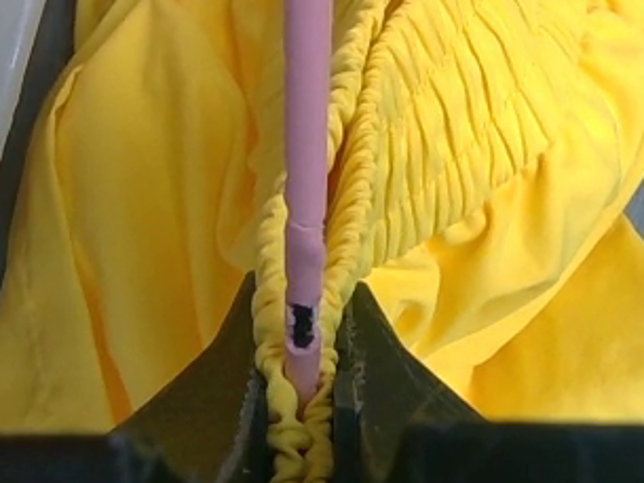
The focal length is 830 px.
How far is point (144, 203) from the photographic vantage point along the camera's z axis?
0.18m

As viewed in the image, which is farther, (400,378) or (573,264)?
(573,264)

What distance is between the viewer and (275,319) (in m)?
0.11

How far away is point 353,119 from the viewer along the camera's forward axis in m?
0.13

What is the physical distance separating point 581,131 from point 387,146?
0.191 feet

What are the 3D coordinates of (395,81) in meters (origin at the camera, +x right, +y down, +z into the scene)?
(0.013, -0.028, 0.144)

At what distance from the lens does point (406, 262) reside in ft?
0.55

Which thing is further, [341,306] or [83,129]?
[83,129]

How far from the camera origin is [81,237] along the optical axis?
0.605 feet

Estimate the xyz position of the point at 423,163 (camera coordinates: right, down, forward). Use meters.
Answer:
(0.018, -0.014, 0.150)

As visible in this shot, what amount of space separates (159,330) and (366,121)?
76mm

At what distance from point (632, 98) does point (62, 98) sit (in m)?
0.13

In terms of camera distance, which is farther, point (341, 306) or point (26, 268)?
point (26, 268)

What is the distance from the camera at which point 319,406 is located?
0.10 meters

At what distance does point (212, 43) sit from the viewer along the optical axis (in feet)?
0.60

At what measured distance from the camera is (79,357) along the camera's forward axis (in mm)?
187

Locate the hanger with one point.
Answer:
(309, 1)

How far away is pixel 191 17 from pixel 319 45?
10.6cm
